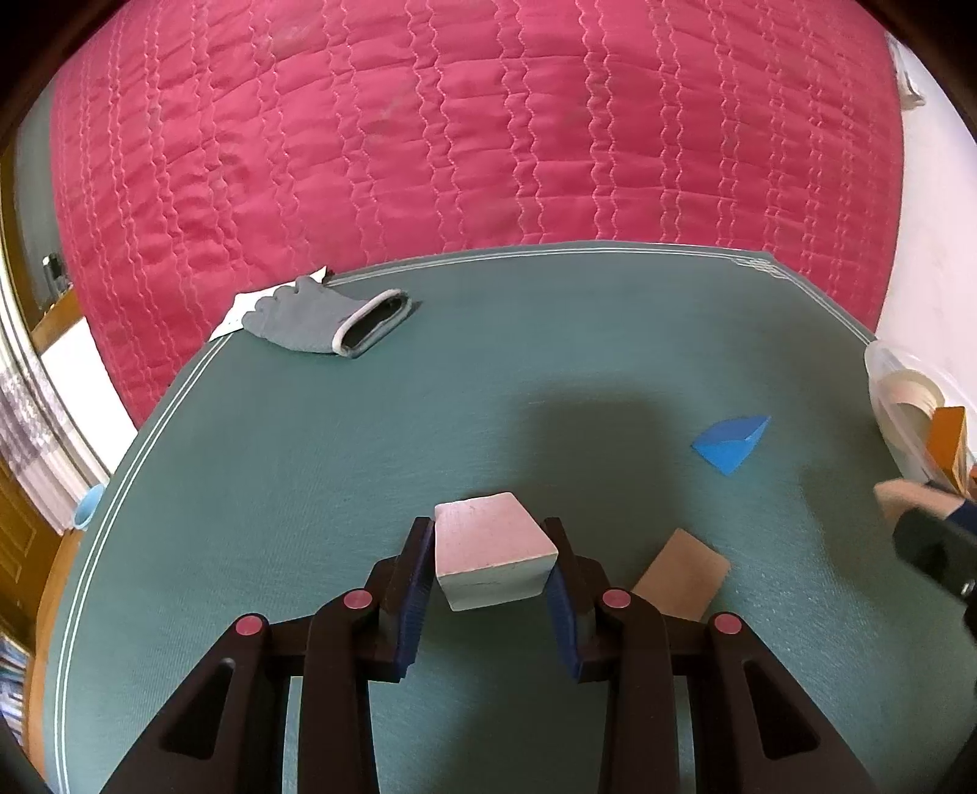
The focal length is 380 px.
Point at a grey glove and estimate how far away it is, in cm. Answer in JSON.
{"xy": [323, 317], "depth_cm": 29.0}
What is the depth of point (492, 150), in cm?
35.5
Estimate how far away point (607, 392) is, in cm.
21.3
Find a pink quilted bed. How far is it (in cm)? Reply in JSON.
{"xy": [488, 122], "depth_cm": 33.0}
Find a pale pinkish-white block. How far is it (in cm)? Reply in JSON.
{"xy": [488, 549], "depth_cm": 9.6}
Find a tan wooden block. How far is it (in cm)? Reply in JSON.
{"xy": [681, 574], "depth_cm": 11.7}
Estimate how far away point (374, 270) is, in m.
0.409
